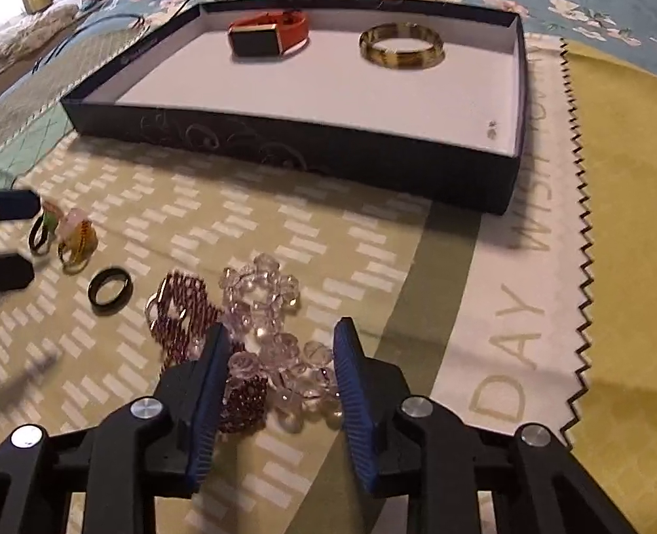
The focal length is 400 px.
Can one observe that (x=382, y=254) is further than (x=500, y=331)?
Yes

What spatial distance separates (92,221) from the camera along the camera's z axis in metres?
0.19

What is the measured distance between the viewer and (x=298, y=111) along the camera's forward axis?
0.726 ft

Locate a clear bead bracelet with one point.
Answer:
(297, 371)

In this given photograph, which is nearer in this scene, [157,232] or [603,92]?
[157,232]

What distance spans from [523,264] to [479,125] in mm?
91

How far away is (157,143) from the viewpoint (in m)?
0.22

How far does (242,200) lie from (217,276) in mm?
44

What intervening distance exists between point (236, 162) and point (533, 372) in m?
0.17

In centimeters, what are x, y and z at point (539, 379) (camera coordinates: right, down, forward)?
(7.1, 3.8, 11.8)

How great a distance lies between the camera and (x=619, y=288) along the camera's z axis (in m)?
0.13

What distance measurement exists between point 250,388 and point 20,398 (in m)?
0.11

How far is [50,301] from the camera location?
15.8cm

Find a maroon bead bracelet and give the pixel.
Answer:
(182, 312)

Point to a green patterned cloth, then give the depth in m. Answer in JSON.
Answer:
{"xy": [211, 201], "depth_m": 0.186}

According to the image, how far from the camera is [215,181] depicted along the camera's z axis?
0.20m

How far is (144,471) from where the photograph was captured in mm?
62

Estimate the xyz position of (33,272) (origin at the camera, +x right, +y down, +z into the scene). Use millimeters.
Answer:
(-116, 5, 128)

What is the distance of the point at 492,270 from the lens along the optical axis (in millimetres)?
146

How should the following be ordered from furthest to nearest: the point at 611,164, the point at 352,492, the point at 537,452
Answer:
the point at 611,164 > the point at 352,492 > the point at 537,452
